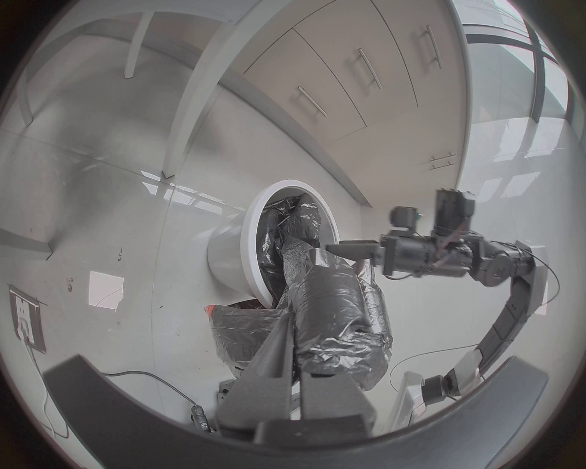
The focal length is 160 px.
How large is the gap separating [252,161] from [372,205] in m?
1.05

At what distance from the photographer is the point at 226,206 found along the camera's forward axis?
1.369 ft

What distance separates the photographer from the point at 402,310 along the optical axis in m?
0.88

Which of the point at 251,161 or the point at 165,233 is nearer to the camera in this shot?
the point at 165,233

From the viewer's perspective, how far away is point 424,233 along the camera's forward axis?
35.99 inches

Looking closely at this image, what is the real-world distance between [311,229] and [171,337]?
1.254 ft

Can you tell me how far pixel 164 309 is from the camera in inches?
10.29

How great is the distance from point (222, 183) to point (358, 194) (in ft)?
3.46

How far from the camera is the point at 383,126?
0.51m

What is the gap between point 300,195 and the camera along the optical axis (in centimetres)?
29.3

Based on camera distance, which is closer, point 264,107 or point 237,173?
point 237,173

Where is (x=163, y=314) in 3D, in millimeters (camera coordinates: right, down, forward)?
(-279, 171, 257)

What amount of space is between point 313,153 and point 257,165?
0.42 m

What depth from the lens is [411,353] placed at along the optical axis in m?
0.73

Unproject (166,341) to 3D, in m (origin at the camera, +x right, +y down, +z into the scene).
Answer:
(-0.278, 0.235, 0.246)

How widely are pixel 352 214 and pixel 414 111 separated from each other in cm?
81.2

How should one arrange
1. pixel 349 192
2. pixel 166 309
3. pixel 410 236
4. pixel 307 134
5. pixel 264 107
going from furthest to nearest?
1. pixel 349 192
2. pixel 307 134
3. pixel 264 107
4. pixel 166 309
5. pixel 410 236

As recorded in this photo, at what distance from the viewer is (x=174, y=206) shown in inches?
12.32

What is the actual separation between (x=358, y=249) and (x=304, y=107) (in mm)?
575

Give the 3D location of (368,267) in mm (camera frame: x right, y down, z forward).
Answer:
(54, 23, 104)

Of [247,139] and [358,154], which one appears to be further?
[358,154]

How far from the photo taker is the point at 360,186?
95.0 centimetres

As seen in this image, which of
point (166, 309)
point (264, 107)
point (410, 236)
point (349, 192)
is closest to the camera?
point (410, 236)
